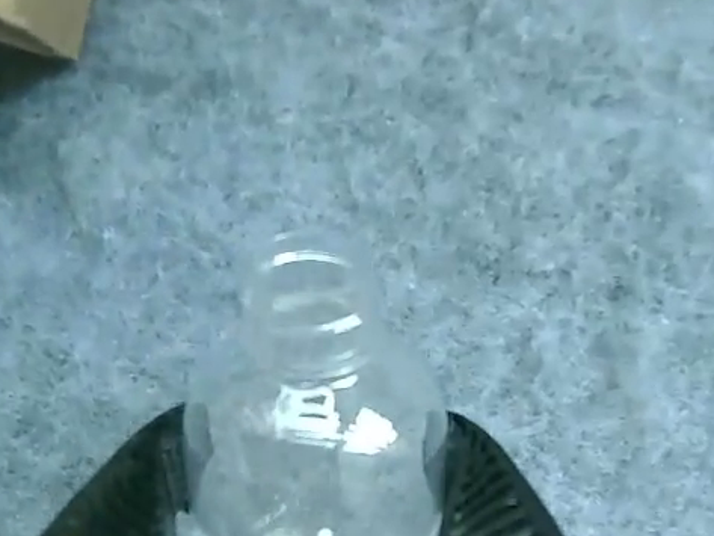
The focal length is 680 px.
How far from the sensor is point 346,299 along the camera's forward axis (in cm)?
14.1

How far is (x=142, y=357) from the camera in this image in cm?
14.7

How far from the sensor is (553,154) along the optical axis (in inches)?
5.94

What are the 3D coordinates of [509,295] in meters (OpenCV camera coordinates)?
(0.034, 0.006, 0.154)

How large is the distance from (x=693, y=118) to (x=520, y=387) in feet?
0.230

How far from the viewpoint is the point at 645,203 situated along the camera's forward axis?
15.4 cm

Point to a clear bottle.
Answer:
[310,376]

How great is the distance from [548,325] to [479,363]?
1.8 cm

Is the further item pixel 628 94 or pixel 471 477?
pixel 628 94

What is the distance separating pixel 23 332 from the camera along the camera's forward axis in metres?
0.143

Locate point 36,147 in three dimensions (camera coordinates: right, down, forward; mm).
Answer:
(-65, -25, 139)

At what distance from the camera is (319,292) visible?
0.139 meters

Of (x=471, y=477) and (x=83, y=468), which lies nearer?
(x=471, y=477)

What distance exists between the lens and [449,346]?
0.154 meters

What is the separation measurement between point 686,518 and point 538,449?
0.042 m

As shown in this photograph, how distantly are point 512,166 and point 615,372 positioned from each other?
0.054m

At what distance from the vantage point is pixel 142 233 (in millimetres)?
142
